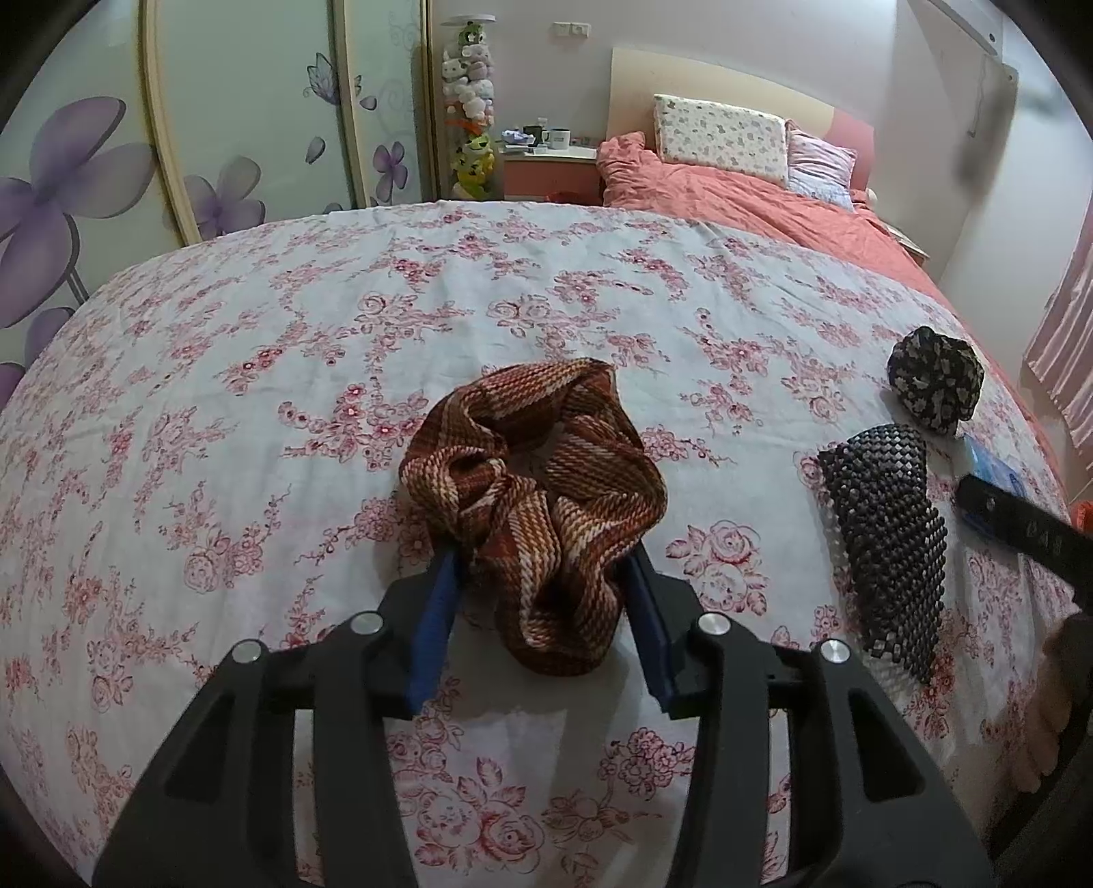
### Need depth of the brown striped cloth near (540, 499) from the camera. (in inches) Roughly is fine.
4 in

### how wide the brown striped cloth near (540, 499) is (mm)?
56 mm

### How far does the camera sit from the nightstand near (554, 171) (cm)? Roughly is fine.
154 cm

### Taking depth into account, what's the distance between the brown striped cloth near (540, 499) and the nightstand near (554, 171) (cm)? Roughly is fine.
187 cm

